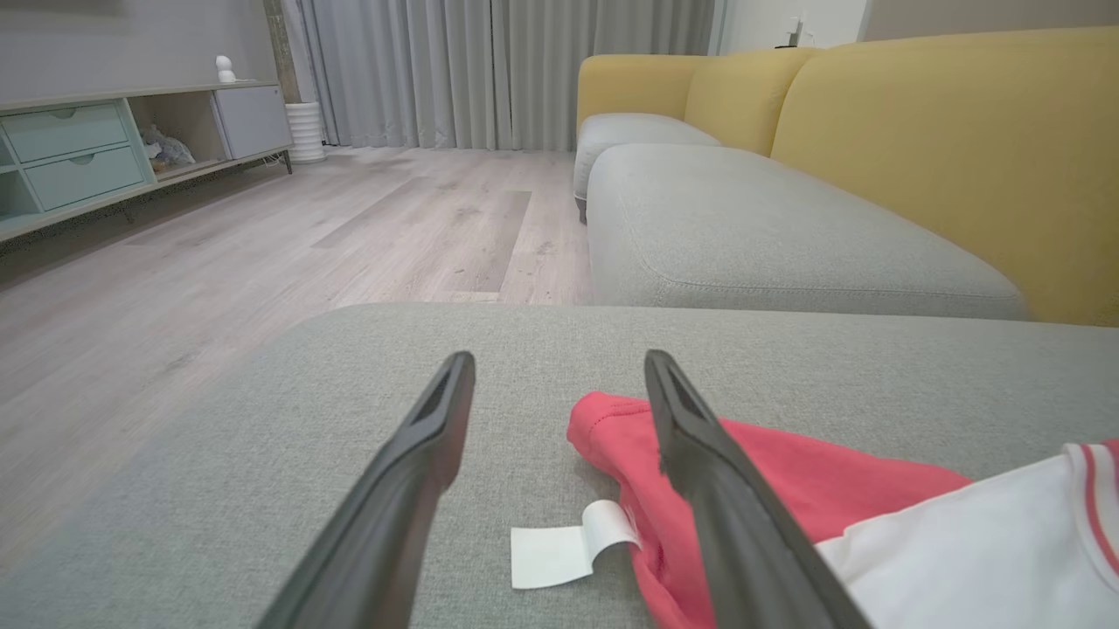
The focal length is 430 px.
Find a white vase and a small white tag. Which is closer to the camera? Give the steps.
White vase: pixel (304, 125), depth ≈ 267.8 cm
Small white tag: pixel (553, 551), depth ≈ 18.7 cm
Depths: 18.7 < 267.8
Answer: small white tag
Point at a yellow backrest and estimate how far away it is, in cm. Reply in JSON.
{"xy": [957, 125], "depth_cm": 73.0}
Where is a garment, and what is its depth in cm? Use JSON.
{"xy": [841, 486], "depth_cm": 20.0}
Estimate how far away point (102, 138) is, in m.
1.427
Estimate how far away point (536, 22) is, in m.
3.030
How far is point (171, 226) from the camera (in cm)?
170.2
